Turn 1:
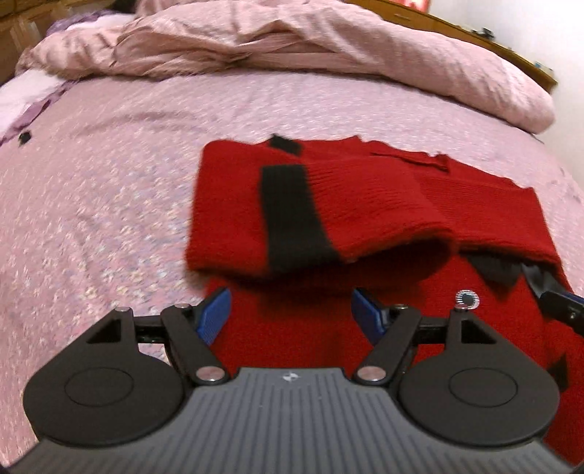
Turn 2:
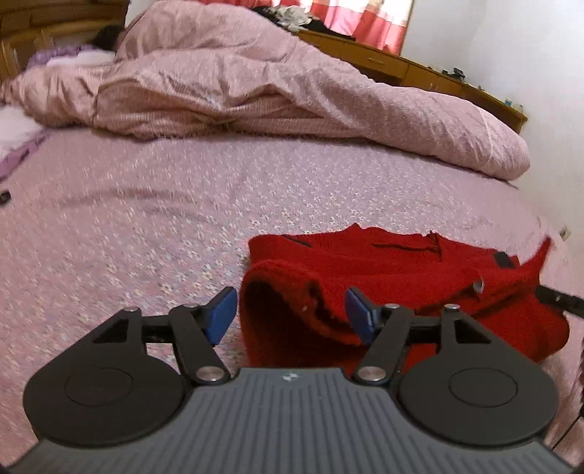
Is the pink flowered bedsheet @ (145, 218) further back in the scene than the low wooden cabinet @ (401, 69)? Nope
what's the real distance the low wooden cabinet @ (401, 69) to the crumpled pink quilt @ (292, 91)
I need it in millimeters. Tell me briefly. Roughly 2050 millimetres in a straight line.
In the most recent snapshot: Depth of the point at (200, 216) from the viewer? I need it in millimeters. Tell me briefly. 344 millimetres.
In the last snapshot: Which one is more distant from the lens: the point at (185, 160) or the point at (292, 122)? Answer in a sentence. The point at (292, 122) is more distant.
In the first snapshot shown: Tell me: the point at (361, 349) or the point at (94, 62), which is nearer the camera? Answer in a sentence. The point at (361, 349) is the nearer one.
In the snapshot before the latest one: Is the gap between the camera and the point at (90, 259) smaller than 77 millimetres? Nope
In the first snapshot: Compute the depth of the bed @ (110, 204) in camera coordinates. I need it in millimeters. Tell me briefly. Looks like 232 millimetres.
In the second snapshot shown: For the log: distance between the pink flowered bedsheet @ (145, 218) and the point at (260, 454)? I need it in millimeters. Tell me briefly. About 342 millimetres apart.
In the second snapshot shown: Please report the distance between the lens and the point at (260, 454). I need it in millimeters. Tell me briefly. 36 millimetres, roughly.
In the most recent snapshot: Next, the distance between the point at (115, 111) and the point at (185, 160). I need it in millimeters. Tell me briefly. Close to 240 millimetres.
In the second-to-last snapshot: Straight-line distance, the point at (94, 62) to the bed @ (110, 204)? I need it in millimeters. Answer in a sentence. I get 595 millimetres.
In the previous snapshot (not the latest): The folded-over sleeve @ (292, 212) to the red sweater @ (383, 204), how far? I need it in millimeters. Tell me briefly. Roughly 64 millimetres.
